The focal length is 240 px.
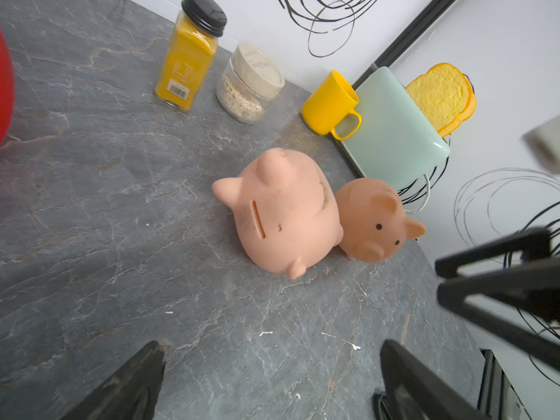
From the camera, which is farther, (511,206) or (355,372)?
(511,206)

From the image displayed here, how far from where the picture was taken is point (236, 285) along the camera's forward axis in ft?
0.741

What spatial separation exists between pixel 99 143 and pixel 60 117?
33mm

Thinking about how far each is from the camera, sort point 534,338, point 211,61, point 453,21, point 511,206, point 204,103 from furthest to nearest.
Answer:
1. point 453,21
2. point 511,206
3. point 204,103
4. point 211,61
5. point 534,338

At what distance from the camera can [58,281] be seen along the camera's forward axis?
0.145 meters

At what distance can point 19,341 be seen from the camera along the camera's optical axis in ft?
0.405

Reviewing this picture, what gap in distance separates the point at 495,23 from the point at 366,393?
2.467 feet

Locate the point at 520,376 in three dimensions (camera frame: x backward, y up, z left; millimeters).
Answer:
(-536, -343, -529)

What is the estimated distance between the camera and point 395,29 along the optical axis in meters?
0.640

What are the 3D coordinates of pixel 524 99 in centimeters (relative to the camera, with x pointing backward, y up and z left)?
(-52.0, 22.0, -51.6)

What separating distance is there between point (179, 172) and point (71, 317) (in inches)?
5.79

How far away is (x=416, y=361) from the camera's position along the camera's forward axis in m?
0.080

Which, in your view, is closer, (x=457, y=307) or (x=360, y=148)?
(x=457, y=307)

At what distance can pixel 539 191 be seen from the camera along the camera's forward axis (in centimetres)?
50.9

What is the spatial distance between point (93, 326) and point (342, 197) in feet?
0.983

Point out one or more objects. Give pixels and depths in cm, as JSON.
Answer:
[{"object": "peach-tan piggy bank", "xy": [369, 222], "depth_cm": 30.0}]

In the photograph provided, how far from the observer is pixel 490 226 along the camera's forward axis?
56.1 cm

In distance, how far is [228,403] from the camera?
0.175 m
